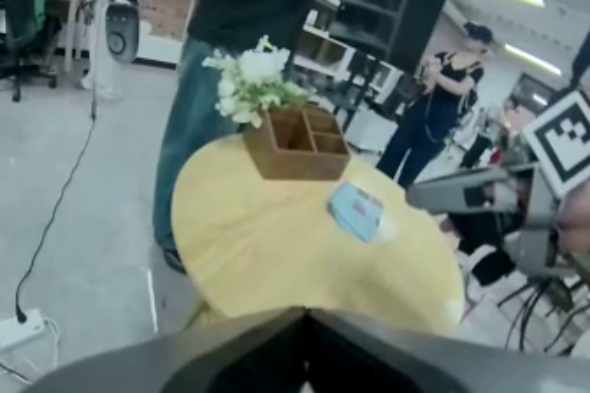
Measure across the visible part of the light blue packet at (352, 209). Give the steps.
True size: about 11.9 cm
Endpoints: (330, 195), (380, 227)
Size in pixels = sqrt((380 - 330)^2 + (227 - 195)^2) = 59 px
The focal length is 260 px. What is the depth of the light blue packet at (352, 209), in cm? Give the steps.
Depth = focal length * true size / size in pixels = 260 * 11.9 / 59 = 52.4 cm
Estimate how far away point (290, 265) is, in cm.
36.8
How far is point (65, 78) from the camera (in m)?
1.854
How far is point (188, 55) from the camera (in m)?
0.674
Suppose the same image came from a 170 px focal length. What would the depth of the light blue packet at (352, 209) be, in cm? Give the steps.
Depth = focal length * true size / size in pixels = 170 * 11.9 / 59 = 34.3 cm
